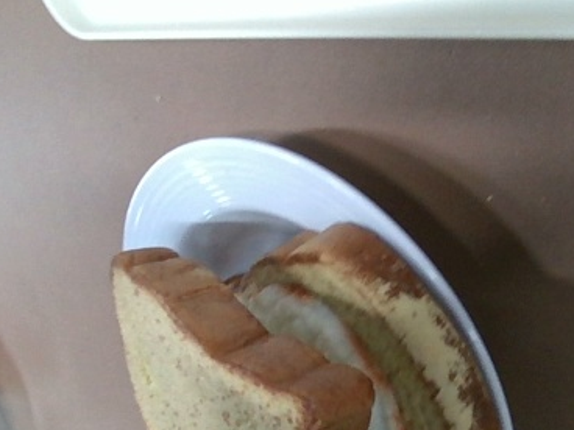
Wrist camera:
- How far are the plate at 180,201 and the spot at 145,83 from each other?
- 73 mm
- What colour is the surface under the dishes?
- Brown
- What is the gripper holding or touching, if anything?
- No gripper is visible
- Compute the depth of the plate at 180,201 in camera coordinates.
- 274 mm
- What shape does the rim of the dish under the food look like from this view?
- Oval
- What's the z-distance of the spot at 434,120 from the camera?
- 206 mm
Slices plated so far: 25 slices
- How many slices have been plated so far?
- 25 slices
